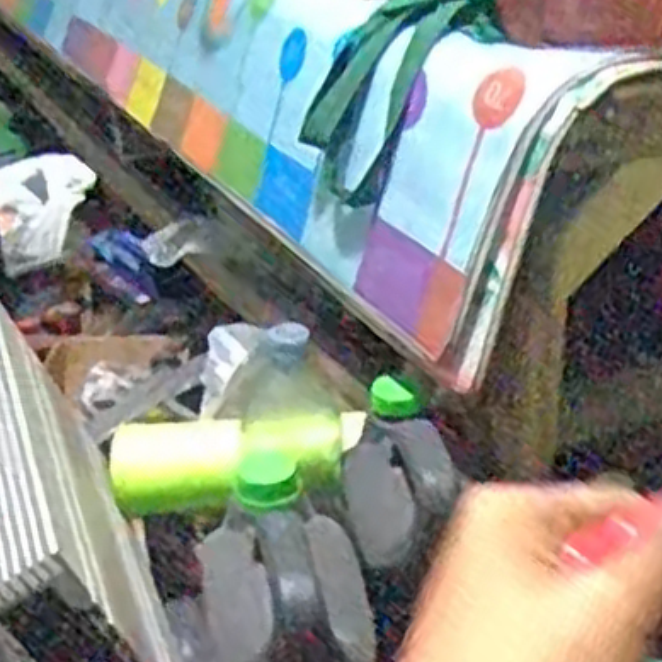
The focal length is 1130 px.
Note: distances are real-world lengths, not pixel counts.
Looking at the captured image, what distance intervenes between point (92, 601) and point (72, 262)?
993mm

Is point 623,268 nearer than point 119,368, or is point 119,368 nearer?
point 623,268

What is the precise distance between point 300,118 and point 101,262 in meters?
0.78

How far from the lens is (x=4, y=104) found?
210.2 centimetres

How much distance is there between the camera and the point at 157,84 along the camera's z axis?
1.30 meters

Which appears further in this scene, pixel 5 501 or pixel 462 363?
pixel 462 363

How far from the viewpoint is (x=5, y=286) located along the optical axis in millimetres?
1583

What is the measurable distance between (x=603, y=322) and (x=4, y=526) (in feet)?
1.54

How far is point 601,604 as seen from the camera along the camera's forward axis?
312 millimetres

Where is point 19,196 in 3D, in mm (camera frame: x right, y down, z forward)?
(-429, -185, 1550)

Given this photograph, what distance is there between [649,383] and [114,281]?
0.98m

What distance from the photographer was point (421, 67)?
0.84 metres

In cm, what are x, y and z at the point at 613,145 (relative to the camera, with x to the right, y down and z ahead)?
(19.6, -12.9, 78.0)

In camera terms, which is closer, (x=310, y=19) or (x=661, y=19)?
(x=661, y=19)

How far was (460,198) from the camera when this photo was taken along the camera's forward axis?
0.81 meters

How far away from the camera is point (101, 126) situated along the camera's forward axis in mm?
1761

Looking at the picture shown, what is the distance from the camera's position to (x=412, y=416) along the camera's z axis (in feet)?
3.04

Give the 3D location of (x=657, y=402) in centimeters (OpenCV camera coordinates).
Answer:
(27.6, 6.0, 95.2)

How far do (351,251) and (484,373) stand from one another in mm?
187

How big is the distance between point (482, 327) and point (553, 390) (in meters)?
0.12

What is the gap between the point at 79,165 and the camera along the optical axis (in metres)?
1.62

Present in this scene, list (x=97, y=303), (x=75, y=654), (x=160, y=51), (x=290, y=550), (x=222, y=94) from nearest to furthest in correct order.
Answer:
(x=75, y=654)
(x=290, y=550)
(x=222, y=94)
(x=160, y=51)
(x=97, y=303)

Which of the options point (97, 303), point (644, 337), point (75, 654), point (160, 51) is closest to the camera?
point (75, 654)
